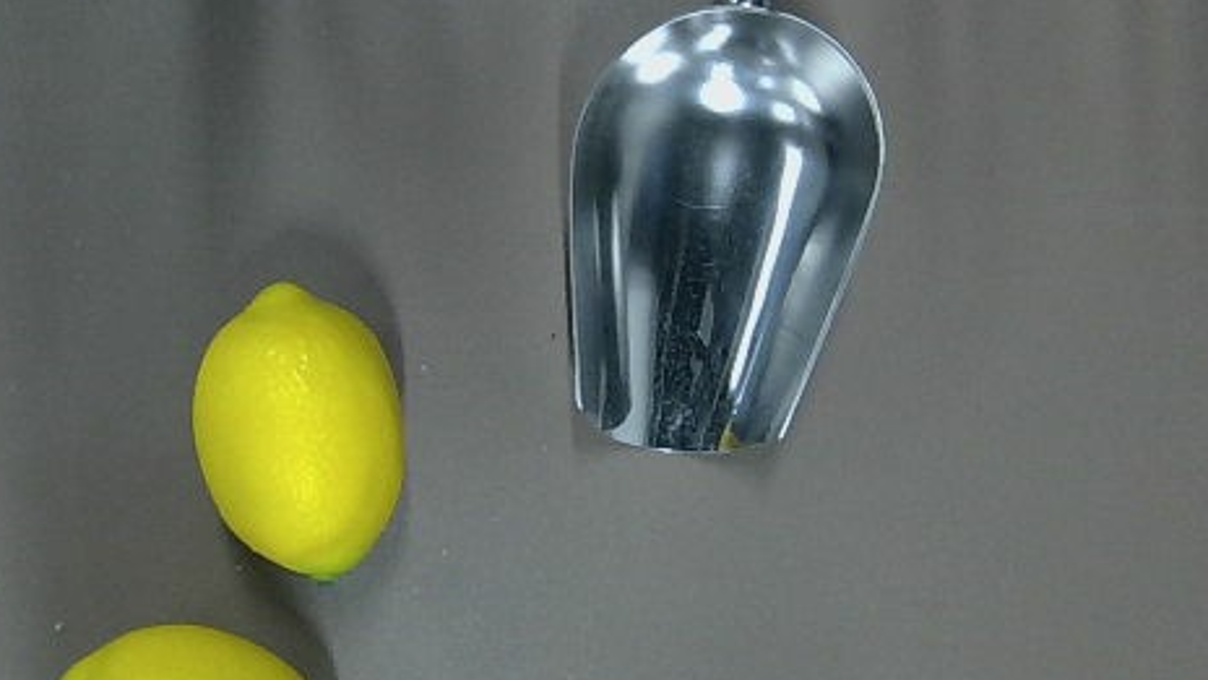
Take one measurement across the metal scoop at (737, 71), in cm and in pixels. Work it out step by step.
Actual span ≈ 7.9 cm
Opposite edges: (640, 39), (879, 119)
Span in pixels = √((879 - 640)² + (119 - 39)²) = 252 px
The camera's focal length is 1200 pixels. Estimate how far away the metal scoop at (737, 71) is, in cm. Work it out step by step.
Depth = focal length · actual span / span in pixels = 1200 · 7.9 / 252 = 37.6 cm
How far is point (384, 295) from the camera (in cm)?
41.3
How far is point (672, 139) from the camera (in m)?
0.380
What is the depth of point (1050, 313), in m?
0.417
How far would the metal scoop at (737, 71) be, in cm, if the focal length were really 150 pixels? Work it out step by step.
Depth = focal length · actual span / span in pixels = 150 · 7.9 / 252 = 4.7 cm
